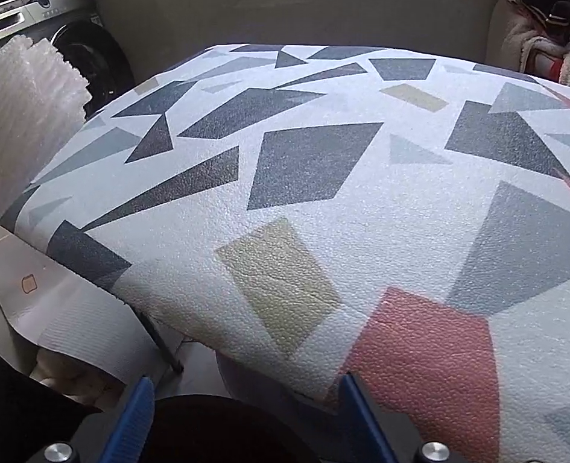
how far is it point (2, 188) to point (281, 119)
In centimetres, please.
Approximately 28.8 centimetres.
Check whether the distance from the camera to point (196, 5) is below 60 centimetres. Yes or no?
No
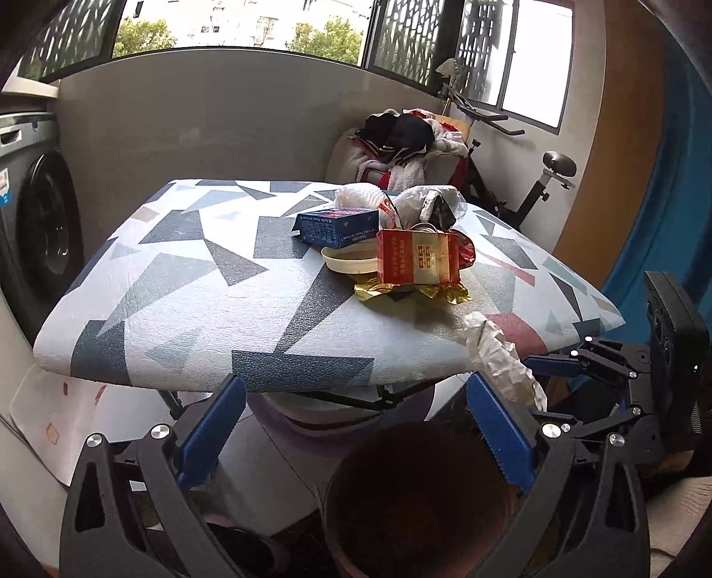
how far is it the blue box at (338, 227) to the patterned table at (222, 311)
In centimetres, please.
Approximately 16.6 centimetres.
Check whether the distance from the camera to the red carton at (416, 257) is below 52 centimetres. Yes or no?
Yes
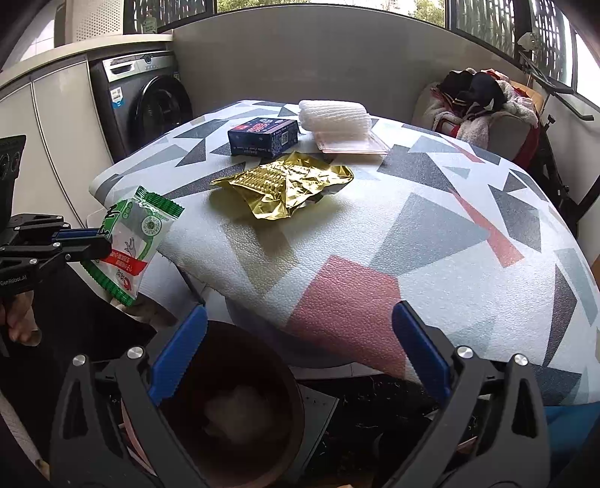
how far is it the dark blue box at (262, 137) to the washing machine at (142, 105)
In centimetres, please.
Approximately 79.4 centimetres.
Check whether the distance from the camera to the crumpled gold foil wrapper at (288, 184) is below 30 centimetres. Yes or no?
Yes
